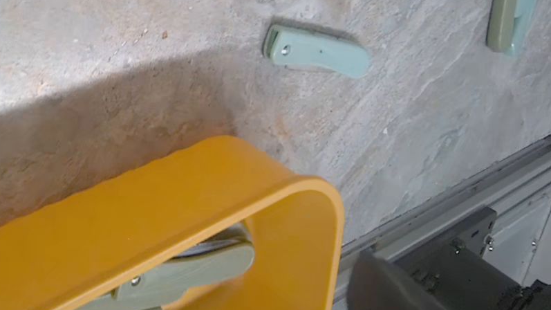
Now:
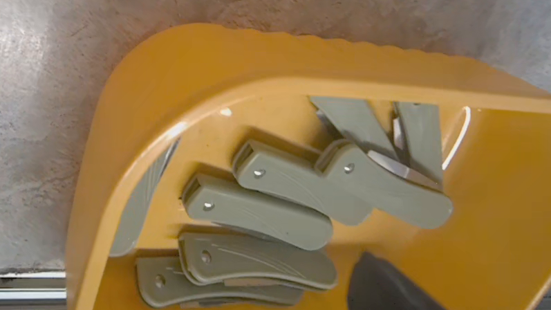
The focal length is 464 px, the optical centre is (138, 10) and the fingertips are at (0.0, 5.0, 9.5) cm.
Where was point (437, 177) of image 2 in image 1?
[239, 231]
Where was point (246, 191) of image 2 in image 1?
out of view
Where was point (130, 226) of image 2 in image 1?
out of view
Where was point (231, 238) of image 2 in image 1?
out of view
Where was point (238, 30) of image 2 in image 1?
out of view
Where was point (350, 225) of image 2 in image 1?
[175, 301]
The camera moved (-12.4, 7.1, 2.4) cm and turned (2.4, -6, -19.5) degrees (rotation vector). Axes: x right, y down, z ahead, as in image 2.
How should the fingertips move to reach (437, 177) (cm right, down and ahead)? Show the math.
Match in image 1: (239, 231)
Lens distortion: small
With the camera's turn undone = (239, 231) rotated by (-2.4, 6, 19.5) degrees = (206, 290)
Parallax in x = 206 - 437 = -231 px
Pixels from centre = 206 - 138 = 68 px
Depth = (focal length * move right - pixels from centre * move ahead) / parallax = (464 * (-12.4) - 68 * 2.4) / (-231) = (-5753.6 - 163.2) / (-231) = -5916.8 / (-231) = 25.6 cm
Right of the camera ≈ 16.6 cm
Down from the camera ≈ 8.6 cm
Offset = (right, down, depth) - fingertips = (16.6, 8.6, 25.6) - (0.0, 5.0, 9.5) = (16.6, 3.6, 16.1) cm
Is that point where the fingertips would close? no
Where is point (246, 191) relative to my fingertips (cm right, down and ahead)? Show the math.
Match in image 1: out of view, so can't triangulate
Depth ≈ 22.2 cm
Right of the camera ≈ 5.2 cm
Down from the camera ≈ 8.1 cm
Offset = (right, down, depth) - fingertips = (5.2, 8.1, 22.2) - (0.0, 5.0, 9.5) = (5.2, 3.1, 12.7) cm
Is that point where the fingertips would close? no
